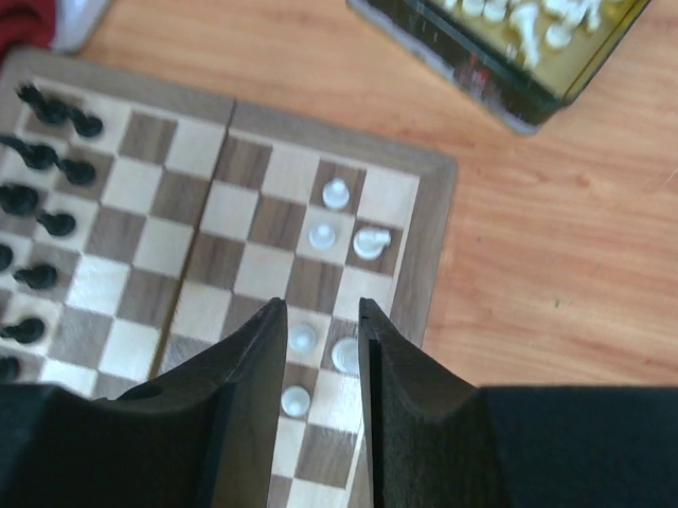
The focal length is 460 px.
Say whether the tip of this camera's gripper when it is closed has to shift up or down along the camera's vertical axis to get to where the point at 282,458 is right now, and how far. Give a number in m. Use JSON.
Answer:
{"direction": "down", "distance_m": 0.095}

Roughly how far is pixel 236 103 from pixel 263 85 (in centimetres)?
4.1

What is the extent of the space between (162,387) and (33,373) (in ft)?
0.754

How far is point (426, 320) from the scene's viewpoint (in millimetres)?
271

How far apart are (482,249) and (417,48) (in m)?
0.145

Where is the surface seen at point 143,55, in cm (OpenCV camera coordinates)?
(-13.4, -13.6, 31.0)

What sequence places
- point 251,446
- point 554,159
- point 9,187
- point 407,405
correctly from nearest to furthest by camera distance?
1. point 407,405
2. point 251,446
3. point 9,187
4. point 554,159

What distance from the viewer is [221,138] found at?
0.276 meters

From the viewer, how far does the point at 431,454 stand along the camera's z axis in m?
0.049

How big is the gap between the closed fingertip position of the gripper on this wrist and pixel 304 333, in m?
0.116

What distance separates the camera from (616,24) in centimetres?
32.8

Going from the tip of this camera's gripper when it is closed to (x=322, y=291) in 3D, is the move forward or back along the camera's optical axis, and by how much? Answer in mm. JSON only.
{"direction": "forward", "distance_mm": 119}

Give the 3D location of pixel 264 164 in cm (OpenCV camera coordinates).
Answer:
(-4.5, -5.4, 27.6)

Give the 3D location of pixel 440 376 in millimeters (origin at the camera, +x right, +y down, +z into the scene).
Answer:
(19, 23, 85)

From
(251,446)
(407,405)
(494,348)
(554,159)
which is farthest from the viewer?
(554,159)

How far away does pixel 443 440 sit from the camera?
0.146ft

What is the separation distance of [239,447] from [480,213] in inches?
10.29

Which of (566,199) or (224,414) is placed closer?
(224,414)

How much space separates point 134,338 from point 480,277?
0.217 meters

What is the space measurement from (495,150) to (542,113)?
4.0cm

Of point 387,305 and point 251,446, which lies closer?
point 251,446

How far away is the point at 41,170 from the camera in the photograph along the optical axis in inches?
10.48

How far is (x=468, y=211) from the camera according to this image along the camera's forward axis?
30.8cm

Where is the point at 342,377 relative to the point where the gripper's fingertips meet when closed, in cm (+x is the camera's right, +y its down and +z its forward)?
(0.8, 5.2, 11.3)

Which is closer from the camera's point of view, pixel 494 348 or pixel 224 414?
pixel 224 414

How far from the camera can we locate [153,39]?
31.2 cm

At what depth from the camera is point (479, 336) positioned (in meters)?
0.296
